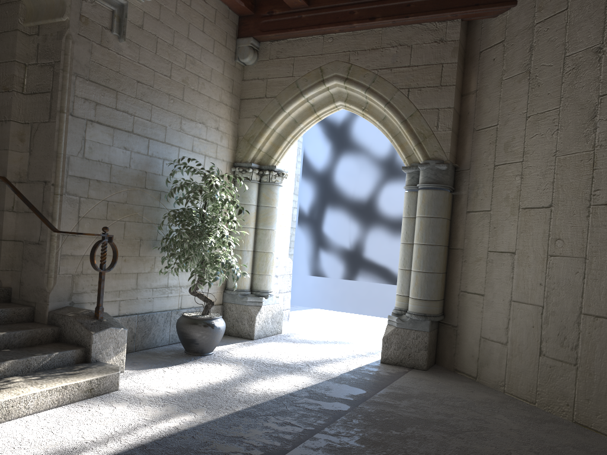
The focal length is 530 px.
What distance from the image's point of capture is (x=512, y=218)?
12.8 ft

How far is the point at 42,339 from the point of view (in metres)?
3.32

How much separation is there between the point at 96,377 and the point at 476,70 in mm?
3772

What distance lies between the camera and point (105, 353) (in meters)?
3.42

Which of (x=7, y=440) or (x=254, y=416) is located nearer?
(x=7, y=440)

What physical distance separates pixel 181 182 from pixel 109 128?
2.42ft

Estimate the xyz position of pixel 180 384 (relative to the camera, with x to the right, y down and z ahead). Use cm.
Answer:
(-80, 86, 340)

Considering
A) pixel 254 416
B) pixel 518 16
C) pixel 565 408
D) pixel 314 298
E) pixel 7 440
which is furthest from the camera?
pixel 314 298

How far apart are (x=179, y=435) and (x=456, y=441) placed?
1427 mm

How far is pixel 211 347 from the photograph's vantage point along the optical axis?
429cm

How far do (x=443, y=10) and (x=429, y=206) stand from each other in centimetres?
159

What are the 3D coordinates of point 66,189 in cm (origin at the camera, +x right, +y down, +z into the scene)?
(-160, -42, 354)

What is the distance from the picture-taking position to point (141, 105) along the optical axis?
13.4ft

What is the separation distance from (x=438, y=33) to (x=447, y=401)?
118 inches

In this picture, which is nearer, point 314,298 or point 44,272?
point 44,272

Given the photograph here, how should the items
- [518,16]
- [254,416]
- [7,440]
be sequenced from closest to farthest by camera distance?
[7,440]
[254,416]
[518,16]

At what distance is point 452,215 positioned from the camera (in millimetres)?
4623

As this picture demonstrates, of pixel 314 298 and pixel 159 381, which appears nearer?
pixel 159 381

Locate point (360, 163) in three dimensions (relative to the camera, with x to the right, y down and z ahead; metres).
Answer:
(0.73, -1.13, 6.69)

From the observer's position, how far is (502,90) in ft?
13.5

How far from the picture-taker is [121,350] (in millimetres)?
3543

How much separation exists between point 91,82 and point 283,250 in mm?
3187

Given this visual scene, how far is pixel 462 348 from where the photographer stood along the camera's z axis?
4.36 m
